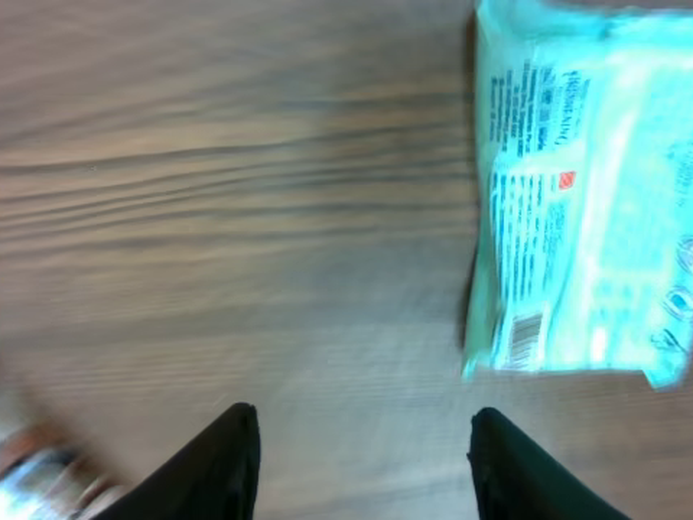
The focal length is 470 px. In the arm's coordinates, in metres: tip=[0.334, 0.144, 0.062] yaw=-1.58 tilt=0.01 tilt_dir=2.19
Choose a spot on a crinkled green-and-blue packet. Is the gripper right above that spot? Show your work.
Crinkled green-and-blue packet: at (628, 94)
Spot straight below the gripper: (373, 255)
Offset right in the picture ≈ 0.063 m
Offset up in the picture ≈ 0.060 m
Picture right, in the arm's axes = (cos(yaw), sin(yaw)) = (cos(-1.58), sin(-1.58)) = (-0.009, -1.000)
Picture up, in the arm's axes = (-sin(yaw), cos(yaw)) = (1.000, -0.009)
Move = offset right * picture right + offset up * picture up = 0.063 * (-0.009, -1.000) + 0.060 * (1.000, -0.009) = (0.059, -0.064) m
Target = tip + move = (0.334, 0.144) + (0.059, -0.064) = (0.393, 0.080) m
Distance to move = sqrt(0.059^2 + (-0.064)^2) = 0.087 m
Lined up (within 0.02 m)? 0.087 >= 0.02, so no
